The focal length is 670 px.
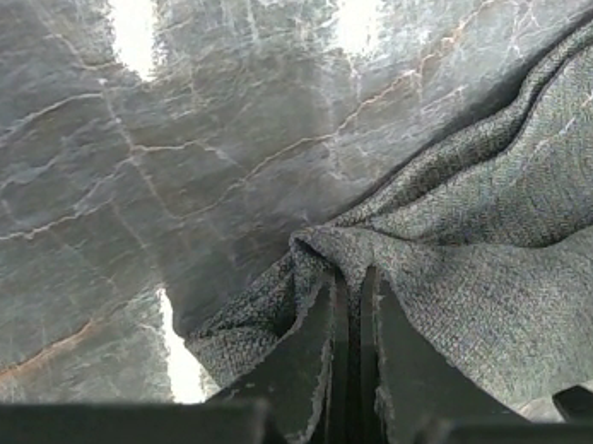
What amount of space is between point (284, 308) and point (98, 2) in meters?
0.077

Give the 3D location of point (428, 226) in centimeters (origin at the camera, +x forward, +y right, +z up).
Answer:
(16.9, 3.4, -0.1)

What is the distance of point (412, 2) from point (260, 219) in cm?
5.6

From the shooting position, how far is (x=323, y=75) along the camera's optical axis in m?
0.135

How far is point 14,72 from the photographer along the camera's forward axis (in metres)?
0.105

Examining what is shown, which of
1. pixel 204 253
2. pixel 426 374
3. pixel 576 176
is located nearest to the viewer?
pixel 426 374

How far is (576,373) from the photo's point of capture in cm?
17.5

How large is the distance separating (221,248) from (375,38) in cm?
5.4

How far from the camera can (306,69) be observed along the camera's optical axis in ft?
0.432

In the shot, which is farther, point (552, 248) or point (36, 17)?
point (552, 248)

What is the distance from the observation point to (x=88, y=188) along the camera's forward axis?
0.120m

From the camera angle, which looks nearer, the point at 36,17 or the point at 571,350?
the point at 36,17

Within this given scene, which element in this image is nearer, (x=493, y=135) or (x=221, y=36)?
(x=221, y=36)

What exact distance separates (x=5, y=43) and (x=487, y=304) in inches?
4.52

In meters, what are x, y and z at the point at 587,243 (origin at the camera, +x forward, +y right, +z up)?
(0.189, 0.085, -0.006)

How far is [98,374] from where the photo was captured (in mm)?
142

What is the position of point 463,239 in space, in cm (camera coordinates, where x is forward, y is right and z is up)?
(18.1, 4.6, -0.5)

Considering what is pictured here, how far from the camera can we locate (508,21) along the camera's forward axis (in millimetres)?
155

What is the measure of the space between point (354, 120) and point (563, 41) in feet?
0.221

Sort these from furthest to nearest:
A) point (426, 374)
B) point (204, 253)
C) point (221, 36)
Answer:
point (204, 253), point (221, 36), point (426, 374)

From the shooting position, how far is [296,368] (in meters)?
0.092

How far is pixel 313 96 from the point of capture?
0.136 m

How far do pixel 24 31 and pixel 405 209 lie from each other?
0.305ft
